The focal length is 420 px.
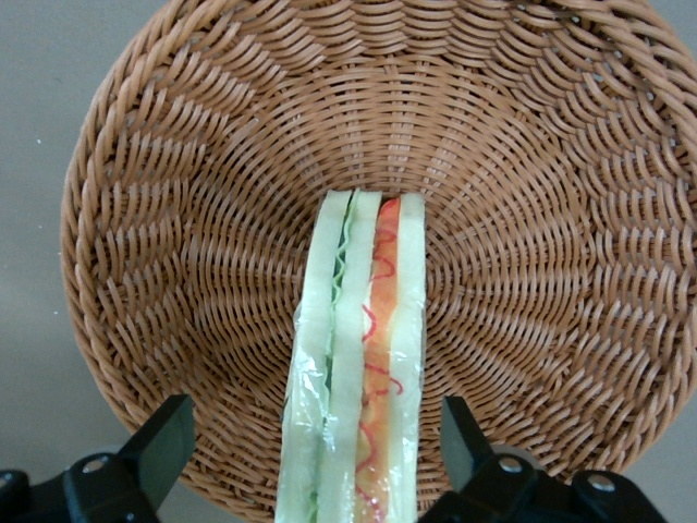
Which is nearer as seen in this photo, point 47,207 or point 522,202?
point 522,202

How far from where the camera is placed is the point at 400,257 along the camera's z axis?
0.178m

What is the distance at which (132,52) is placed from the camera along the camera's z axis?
0.161 m

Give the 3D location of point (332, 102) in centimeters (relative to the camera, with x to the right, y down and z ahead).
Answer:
(-0.9, -7.8, 20.1)

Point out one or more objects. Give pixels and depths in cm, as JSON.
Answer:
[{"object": "sandwich", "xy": [359, 381], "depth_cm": 15.7}, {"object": "basket", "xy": [196, 218], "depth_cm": 22.3}]

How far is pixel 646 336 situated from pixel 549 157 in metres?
0.099

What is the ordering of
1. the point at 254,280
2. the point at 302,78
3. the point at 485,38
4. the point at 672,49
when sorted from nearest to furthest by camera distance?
the point at 672,49 → the point at 485,38 → the point at 302,78 → the point at 254,280

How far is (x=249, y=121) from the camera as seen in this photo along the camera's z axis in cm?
20.7

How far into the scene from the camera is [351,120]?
0.203m

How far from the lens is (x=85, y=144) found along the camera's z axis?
0.171 m

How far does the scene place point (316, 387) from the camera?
0.513 ft

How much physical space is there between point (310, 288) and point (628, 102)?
0.148 metres

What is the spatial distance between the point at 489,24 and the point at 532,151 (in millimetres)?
64

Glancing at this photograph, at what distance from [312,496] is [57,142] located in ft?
0.708

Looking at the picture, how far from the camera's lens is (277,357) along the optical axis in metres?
0.244

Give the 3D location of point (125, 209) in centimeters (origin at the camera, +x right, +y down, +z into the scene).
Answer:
(-10.4, -2.7, 19.4)

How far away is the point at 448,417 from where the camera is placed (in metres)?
0.135

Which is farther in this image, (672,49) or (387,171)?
(387,171)
